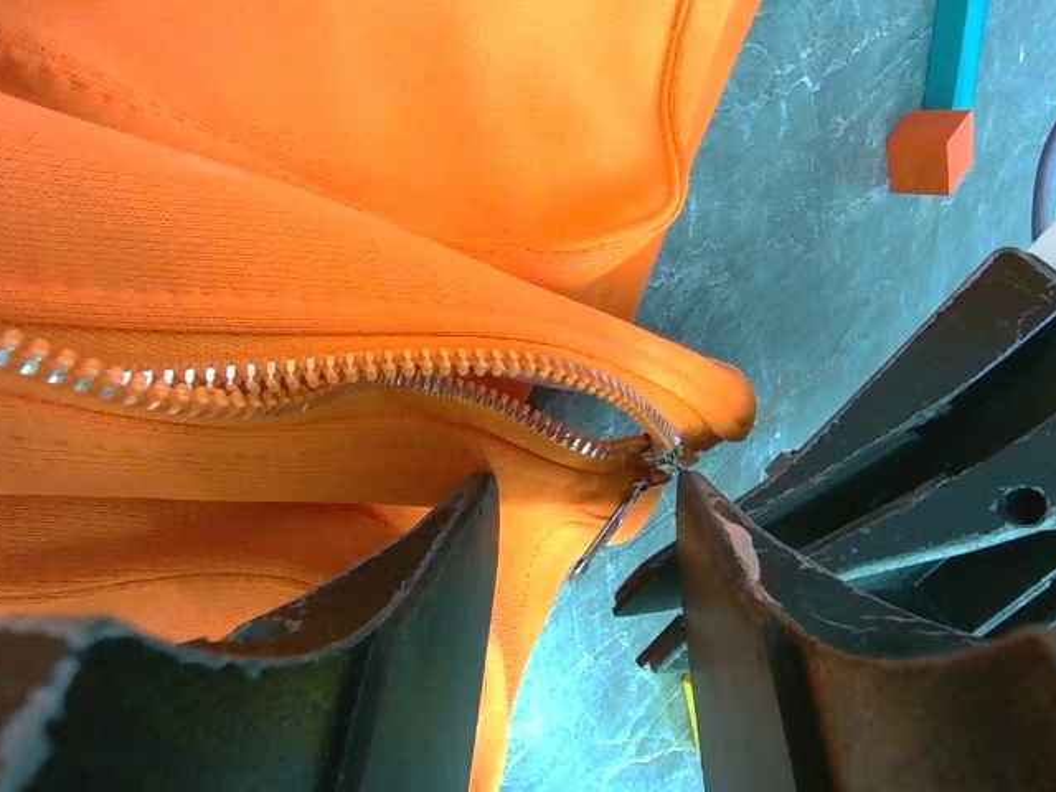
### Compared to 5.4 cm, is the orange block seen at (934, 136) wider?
no

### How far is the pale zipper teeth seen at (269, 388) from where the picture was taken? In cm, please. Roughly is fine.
about 10 cm

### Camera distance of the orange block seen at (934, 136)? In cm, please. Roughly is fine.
about 28 cm

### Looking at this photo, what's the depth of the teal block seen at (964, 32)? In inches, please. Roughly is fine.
about 11 in

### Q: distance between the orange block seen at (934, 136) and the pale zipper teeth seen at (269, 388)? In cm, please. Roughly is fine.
about 28 cm

